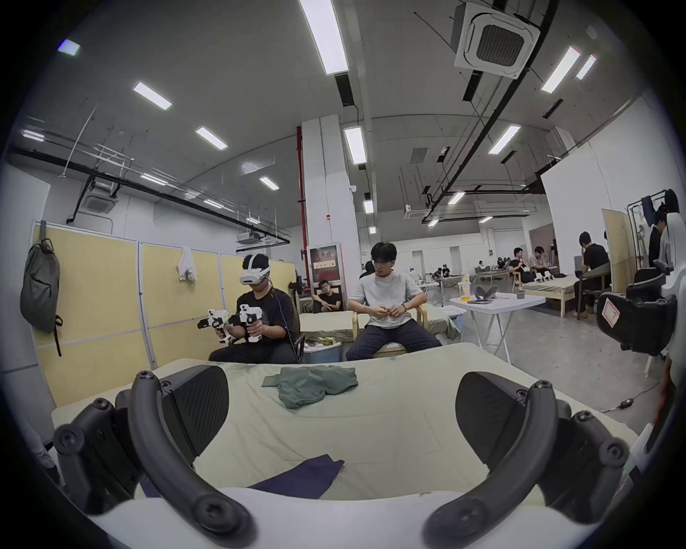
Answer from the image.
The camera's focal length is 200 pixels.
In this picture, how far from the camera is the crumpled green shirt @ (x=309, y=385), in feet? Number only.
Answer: 2.5
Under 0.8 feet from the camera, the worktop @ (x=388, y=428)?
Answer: no
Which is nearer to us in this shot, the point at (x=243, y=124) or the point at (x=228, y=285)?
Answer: point at (x=228, y=285)
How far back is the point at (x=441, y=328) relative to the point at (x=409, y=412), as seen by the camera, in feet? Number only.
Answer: 4.0
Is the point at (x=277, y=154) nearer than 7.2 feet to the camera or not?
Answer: no
